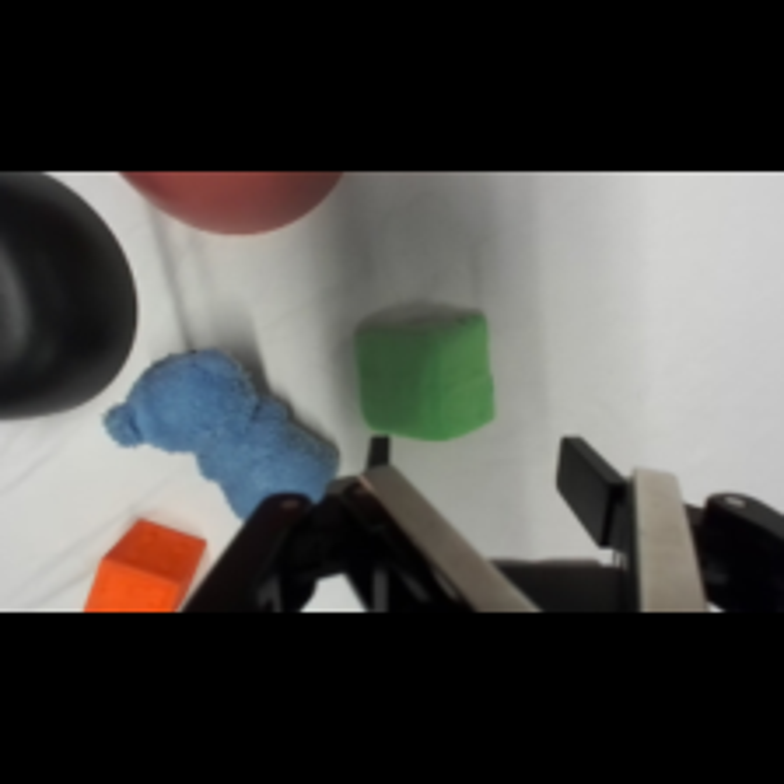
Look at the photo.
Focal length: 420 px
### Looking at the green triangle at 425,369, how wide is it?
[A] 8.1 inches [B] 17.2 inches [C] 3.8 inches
[C] 3.8 inches

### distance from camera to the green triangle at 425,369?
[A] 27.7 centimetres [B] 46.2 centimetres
[A] 27.7 centimetres

